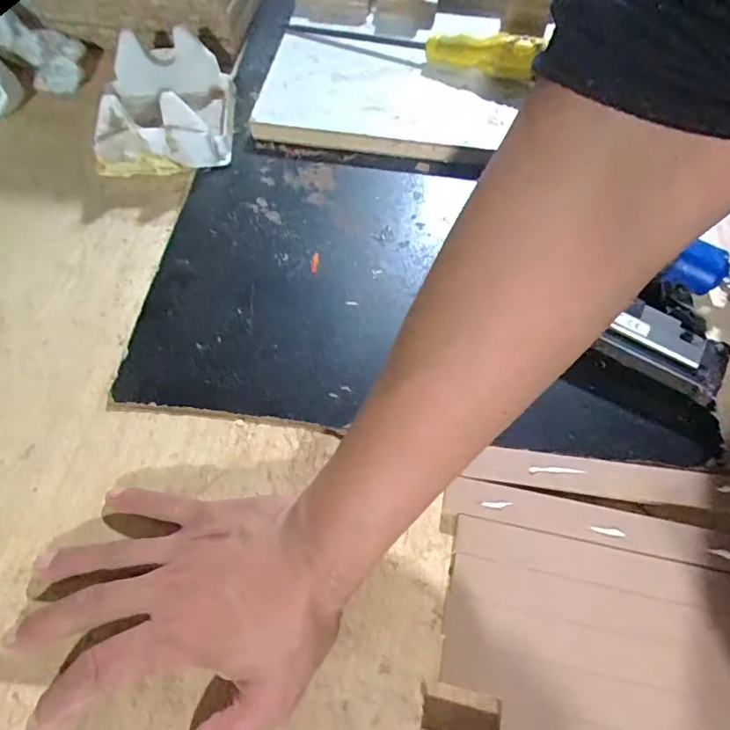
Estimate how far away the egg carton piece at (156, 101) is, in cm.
42.4
